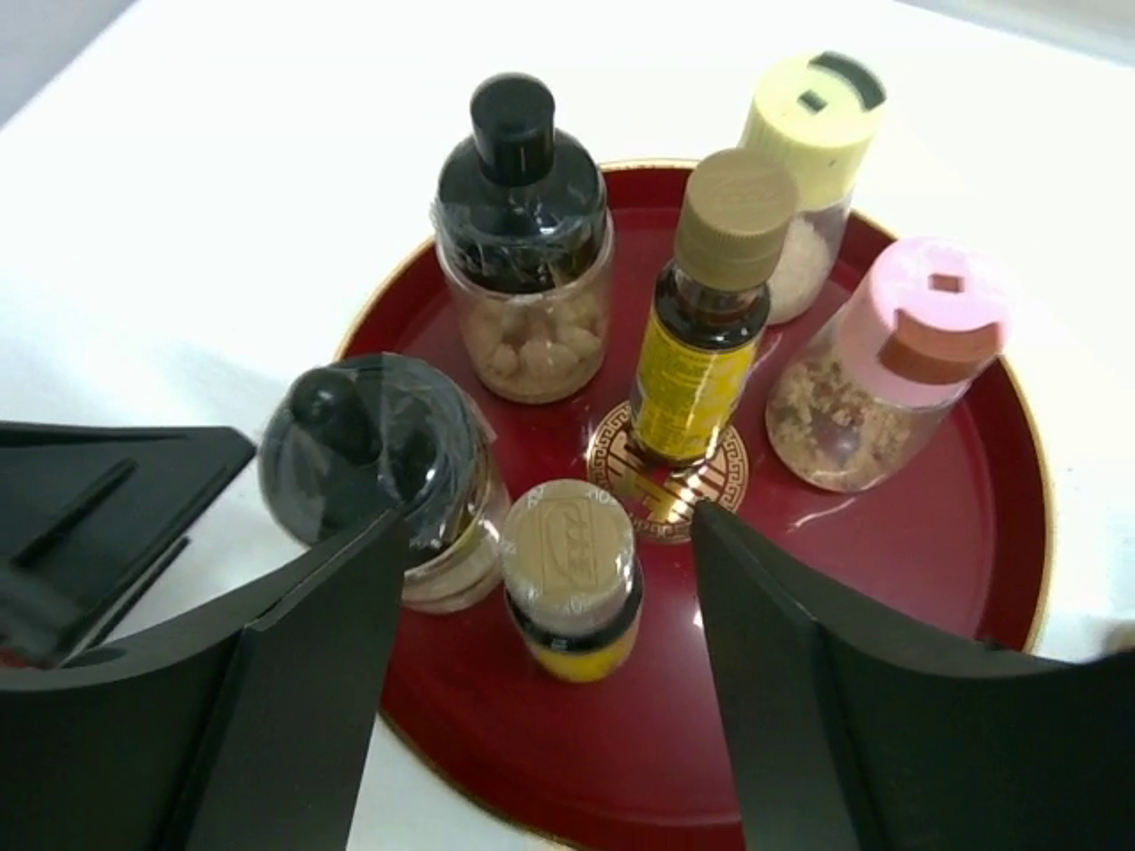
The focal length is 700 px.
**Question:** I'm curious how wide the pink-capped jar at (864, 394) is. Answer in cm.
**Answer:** about 4.9 centimeters

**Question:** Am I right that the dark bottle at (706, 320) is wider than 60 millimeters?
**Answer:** no

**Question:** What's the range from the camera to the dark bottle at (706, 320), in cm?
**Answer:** about 20.7 centimeters

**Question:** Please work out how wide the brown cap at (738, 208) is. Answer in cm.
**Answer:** about 2.6 centimeters

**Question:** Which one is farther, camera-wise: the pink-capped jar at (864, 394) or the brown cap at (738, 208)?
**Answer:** the pink-capped jar

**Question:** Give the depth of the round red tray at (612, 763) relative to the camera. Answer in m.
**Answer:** about 0.263 meters

